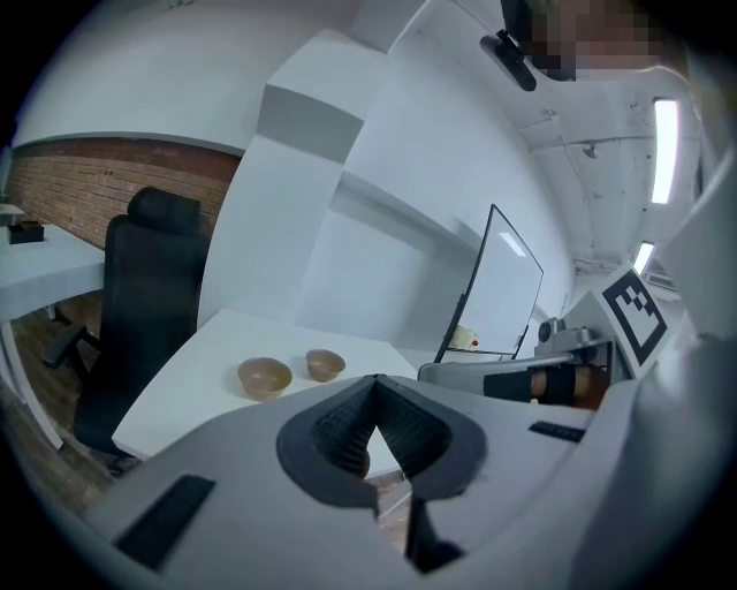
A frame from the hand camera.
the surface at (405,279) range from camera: 41.3 in
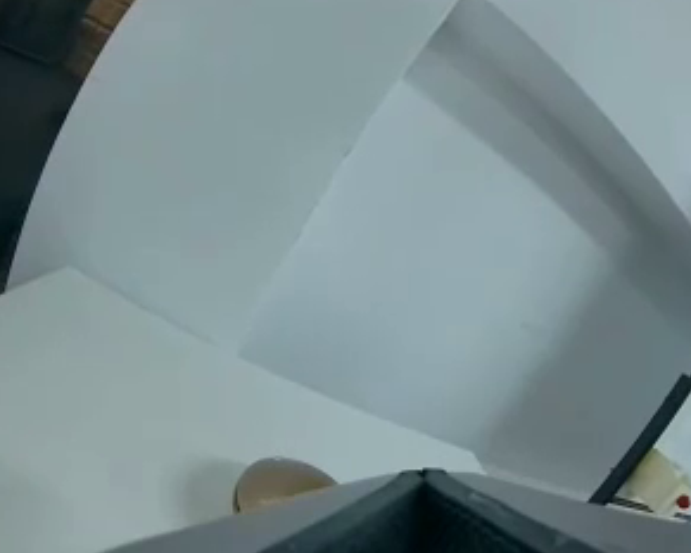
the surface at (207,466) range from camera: 12.8 in
